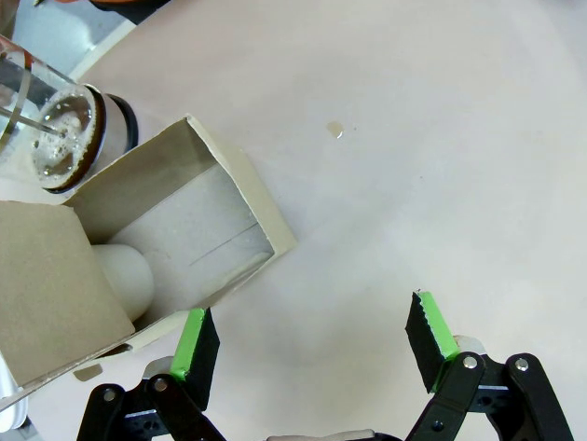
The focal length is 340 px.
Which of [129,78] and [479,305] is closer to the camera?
[479,305]

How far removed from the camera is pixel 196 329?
0.386ft

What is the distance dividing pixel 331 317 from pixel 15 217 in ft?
0.676

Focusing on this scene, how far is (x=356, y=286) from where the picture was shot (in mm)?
233

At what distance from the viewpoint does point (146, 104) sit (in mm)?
263

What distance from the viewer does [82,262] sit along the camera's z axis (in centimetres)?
15.2

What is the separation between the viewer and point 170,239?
0.831ft

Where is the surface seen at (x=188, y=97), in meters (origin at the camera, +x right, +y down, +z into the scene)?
(-0.086, -0.102, 0.258)

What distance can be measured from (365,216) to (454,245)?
69mm

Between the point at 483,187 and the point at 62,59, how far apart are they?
2.046 m

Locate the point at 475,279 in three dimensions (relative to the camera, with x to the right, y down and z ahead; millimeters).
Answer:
(134, 43, 221)

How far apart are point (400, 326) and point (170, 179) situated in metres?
0.194

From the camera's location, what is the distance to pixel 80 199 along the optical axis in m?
0.172

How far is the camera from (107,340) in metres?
0.136

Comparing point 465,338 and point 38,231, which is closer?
point 465,338

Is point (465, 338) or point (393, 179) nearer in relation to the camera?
point (465, 338)

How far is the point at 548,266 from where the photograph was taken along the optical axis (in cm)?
21.2
